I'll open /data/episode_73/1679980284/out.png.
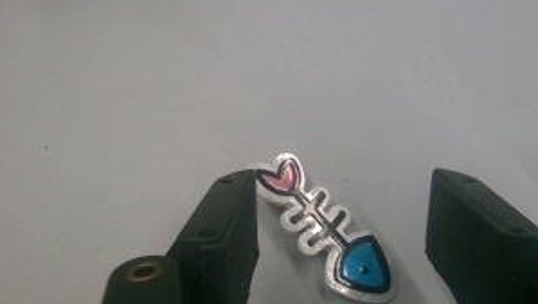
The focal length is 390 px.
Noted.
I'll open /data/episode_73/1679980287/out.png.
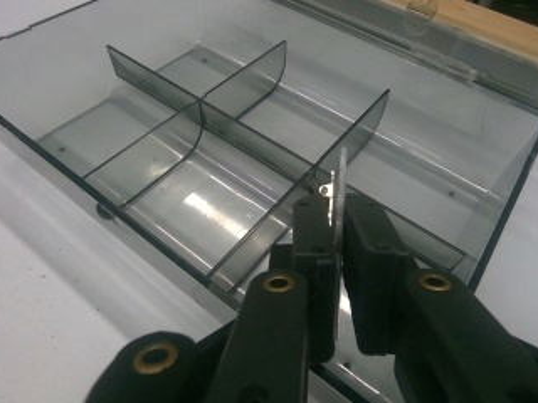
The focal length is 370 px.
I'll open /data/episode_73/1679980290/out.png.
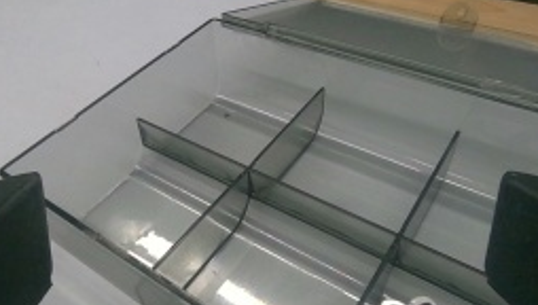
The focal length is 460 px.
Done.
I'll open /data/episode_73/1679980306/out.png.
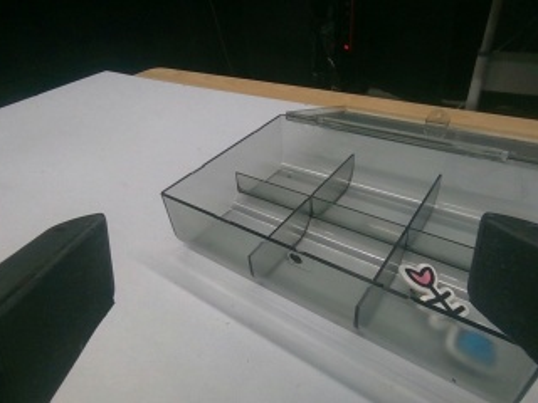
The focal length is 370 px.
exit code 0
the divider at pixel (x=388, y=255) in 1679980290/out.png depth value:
14.7 cm
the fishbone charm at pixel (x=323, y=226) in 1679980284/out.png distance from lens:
12.3 cm
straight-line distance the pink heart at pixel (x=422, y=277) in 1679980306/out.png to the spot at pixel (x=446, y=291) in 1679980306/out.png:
1.2 cm
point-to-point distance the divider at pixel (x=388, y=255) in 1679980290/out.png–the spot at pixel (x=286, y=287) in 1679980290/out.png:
3.8 cm
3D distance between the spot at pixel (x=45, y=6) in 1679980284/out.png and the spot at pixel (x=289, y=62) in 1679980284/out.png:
12.2 cm
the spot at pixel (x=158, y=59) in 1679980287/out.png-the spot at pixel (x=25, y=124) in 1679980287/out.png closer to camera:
The spot at pixel (x=25, y=124) in 1679980287/out.png
